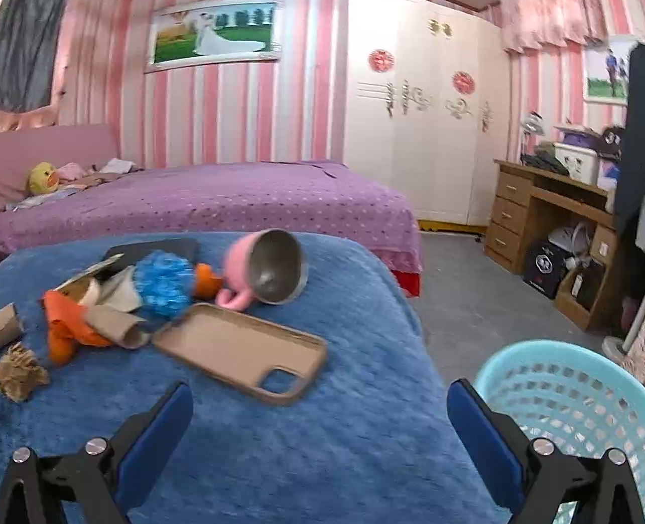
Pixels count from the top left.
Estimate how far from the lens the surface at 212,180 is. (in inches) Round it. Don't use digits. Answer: fifty-five inches
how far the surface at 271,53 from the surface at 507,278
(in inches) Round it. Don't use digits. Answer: one hundred nine inches
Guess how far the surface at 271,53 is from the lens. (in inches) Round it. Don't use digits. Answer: ninety-six inches
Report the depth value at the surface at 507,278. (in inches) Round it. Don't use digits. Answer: seventy inches
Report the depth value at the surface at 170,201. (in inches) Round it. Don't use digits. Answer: forty inches
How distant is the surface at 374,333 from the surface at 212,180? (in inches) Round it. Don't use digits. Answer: fifty-three inches
